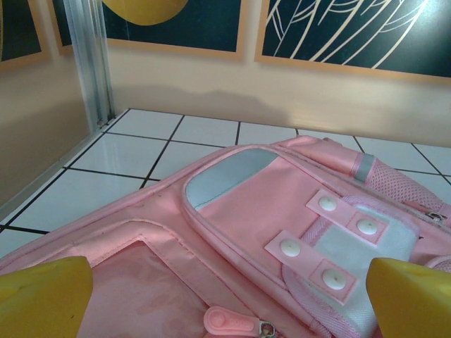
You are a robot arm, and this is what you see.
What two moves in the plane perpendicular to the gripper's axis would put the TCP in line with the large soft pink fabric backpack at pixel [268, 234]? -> right by 1.2 in, then down by 2.3 in
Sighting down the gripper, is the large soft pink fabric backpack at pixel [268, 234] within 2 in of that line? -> no
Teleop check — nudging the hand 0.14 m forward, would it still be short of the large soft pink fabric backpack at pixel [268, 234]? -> no
